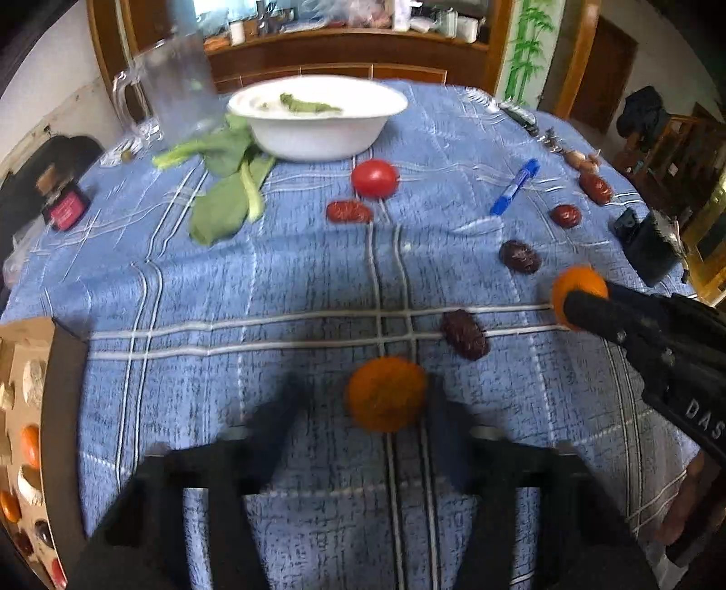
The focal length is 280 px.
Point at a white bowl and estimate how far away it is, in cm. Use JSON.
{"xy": [288, 136], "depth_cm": 17.2}
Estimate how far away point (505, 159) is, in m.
0.229
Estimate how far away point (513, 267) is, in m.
0.157
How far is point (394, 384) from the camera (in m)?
0.103
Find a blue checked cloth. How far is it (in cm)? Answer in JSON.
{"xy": [193, 332], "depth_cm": 13.4}
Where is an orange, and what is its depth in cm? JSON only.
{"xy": [386, 392], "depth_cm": 10.2}
